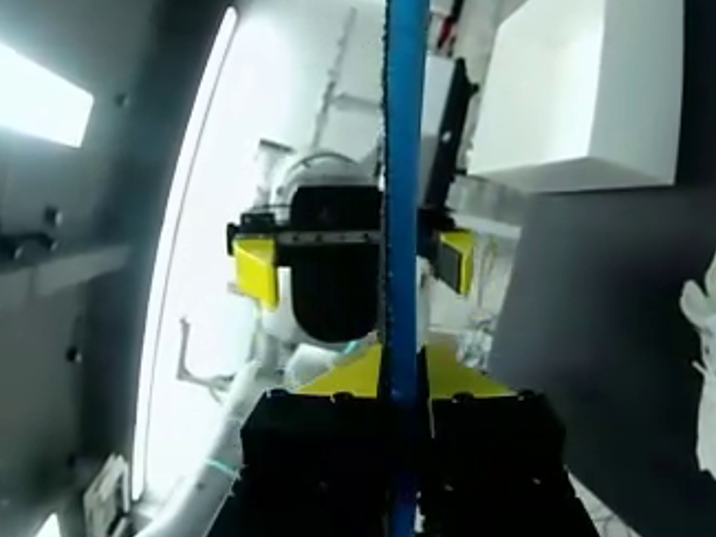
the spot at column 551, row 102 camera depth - 528mm
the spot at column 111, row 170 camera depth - 4545mm
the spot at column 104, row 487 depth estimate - 4158mm
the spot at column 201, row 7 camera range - 4352mm
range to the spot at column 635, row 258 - 520mm
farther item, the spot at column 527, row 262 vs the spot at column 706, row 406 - The spot at column 527, row 262
